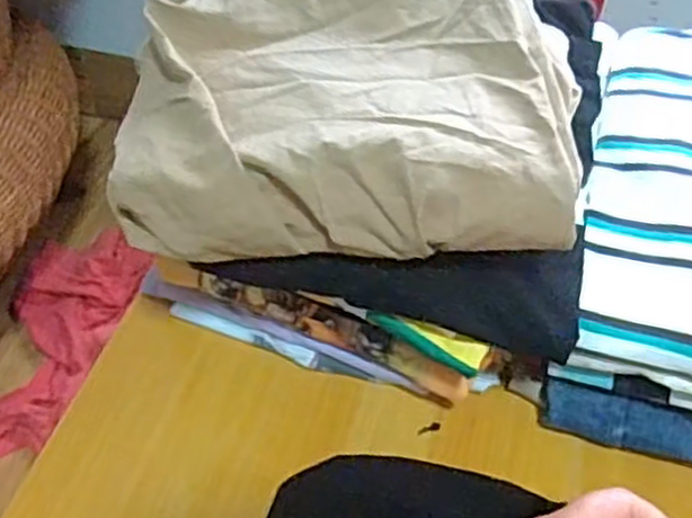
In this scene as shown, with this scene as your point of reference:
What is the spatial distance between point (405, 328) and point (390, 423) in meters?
0.081

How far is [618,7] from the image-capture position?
1.089m

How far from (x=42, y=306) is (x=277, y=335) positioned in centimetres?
73.8

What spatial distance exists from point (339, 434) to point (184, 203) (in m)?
0.172

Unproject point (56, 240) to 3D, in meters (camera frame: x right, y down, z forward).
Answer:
(-0.415, -0.028, 1.202)

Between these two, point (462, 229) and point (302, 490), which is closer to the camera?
point (462, 229)

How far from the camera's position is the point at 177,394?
50.8cm

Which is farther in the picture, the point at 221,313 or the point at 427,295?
the point at 221,313

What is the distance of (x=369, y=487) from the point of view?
1.397 ft

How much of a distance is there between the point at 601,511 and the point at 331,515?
138 millimetres

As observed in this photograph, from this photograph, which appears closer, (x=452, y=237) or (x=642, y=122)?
(x=452, y=237)

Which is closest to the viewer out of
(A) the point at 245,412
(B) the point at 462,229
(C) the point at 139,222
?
(B) the point at 462,229

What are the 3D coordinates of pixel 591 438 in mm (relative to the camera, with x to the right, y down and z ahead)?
(141, 103, 465)

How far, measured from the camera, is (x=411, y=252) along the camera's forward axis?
0.391 metres

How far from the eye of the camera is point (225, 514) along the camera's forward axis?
1.499ft

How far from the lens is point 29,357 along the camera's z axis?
1112 mm

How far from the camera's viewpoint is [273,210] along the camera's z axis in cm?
40.2

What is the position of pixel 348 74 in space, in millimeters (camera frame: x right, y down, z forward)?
(2, -99, 434)

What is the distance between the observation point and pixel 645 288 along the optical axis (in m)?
0.430

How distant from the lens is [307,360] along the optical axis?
0.511m

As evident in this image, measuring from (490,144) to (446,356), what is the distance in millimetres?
120

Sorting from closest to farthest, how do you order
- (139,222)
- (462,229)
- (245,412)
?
(462,229), (139,222), (245,412)

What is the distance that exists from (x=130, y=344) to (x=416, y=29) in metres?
0.264
